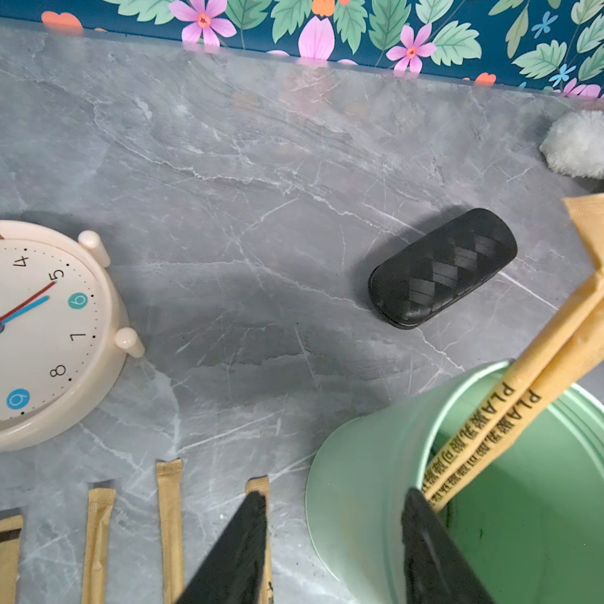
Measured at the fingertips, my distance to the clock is 0.217 m.
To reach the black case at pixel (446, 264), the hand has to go right.
